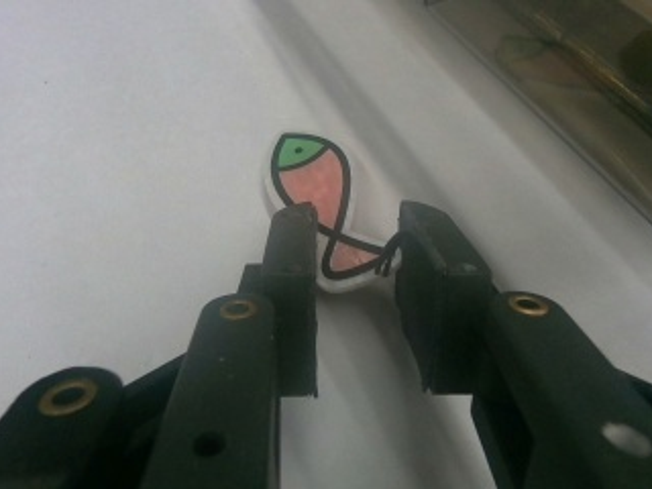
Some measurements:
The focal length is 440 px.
From the look of it, the spot at pixel 9,216 is 0.12 m from the camera.
The flat fish sticker seen at 320,204 and the spot at pixel 133,432 differ in depth, and the closer of them is the spot at pixel 133,432.
Taking depth into account, the flat fish sticker seen at 320,204 and the spot at pixel 483,198 are 0.05 m apart.
The spot at pixel 276,166 has a depth from the camera of 0.13 m.
